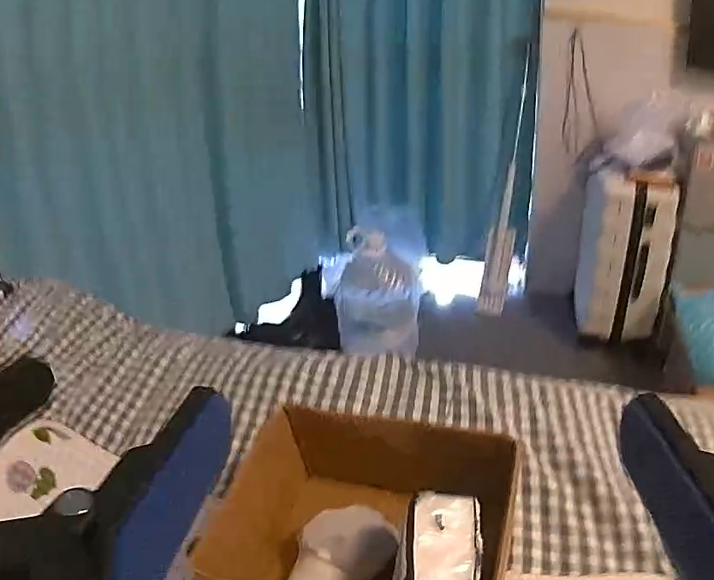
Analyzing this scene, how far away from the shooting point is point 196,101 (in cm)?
146.8

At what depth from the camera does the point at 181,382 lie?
677 millimetres

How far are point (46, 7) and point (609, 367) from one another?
1.968m

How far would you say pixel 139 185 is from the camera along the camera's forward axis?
1.330 m

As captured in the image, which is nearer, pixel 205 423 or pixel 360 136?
pixel 205 423

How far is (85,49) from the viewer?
1035 mm

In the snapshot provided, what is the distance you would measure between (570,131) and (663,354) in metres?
0.909

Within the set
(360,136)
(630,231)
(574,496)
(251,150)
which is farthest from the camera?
(360,136)

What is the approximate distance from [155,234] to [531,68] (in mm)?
1486

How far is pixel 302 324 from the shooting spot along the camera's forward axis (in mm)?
1995

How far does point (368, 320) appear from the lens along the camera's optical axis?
5.471 feet

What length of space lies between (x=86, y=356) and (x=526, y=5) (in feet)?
6.185

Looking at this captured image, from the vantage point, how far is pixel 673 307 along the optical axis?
1.452m

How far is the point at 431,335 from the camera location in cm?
195.6

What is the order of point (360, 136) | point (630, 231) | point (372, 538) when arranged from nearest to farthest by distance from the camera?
point (372, 538)
point (630, 231)
point (360, 136)

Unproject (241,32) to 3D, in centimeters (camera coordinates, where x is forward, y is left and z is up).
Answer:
(157.6, 40.4, 84.0)

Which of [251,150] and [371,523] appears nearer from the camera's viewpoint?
[371,523]

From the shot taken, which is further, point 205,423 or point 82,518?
point 205,423

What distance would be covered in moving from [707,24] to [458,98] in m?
1.030

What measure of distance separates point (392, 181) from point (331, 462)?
1862mm

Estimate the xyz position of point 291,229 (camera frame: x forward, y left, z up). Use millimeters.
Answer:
(2117, 266, 240)

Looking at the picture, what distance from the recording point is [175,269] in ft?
4.988

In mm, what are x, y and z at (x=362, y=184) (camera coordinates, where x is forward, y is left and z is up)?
(2287, -21, 462)
